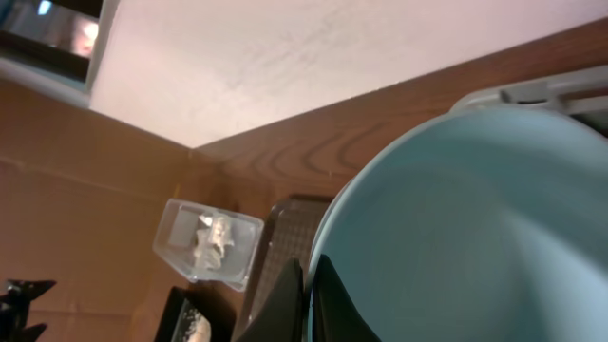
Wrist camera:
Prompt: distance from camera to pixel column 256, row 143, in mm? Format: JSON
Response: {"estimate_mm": 752}

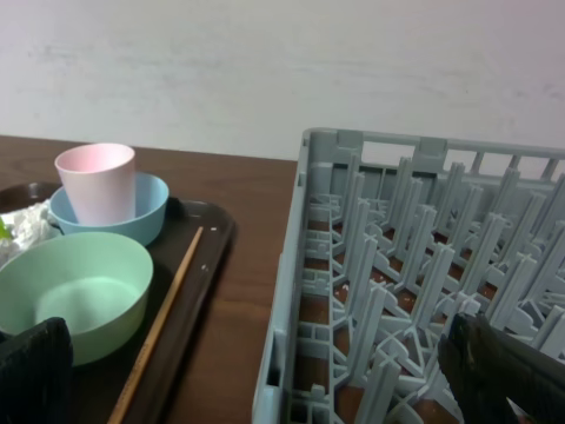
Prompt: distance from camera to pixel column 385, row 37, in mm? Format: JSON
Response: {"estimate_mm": 517}

